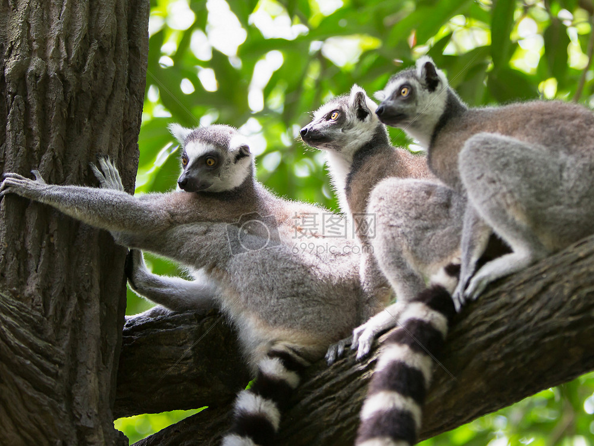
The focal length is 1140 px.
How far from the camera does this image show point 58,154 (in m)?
7.14

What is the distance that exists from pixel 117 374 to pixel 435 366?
2614mm

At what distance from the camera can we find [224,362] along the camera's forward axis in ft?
25.6

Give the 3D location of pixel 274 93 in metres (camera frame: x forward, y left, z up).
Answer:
(17.11, 0.33, 1.93)

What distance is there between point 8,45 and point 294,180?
6588 mm

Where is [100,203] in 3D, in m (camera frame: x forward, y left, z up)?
(7.22, 1.24, 0.12)

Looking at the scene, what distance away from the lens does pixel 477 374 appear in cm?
551

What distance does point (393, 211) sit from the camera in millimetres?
7219

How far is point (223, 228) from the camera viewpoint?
841cm

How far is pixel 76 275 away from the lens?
6.68 metres

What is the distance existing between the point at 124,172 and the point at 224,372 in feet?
5.23

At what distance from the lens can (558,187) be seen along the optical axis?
6.09 m

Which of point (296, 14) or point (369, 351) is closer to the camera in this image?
point (369, 351)

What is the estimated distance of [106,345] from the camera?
22.4 ft

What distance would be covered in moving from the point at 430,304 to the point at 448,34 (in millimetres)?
5654

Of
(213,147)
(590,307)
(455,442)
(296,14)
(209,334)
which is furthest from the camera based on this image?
(455,442)

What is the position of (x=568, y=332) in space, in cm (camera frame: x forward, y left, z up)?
(510, -121, -49)

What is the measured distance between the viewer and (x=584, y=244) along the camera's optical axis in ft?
17.9

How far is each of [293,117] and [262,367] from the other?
5.69 metres

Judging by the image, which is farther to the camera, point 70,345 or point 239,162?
point 239,162

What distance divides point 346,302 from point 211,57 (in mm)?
5172

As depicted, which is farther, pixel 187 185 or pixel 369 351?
pixel 187 185

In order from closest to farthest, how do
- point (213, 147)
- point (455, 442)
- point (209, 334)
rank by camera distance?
1. point (209, 334)
2. point (213, 147)
3. point (455, 442)
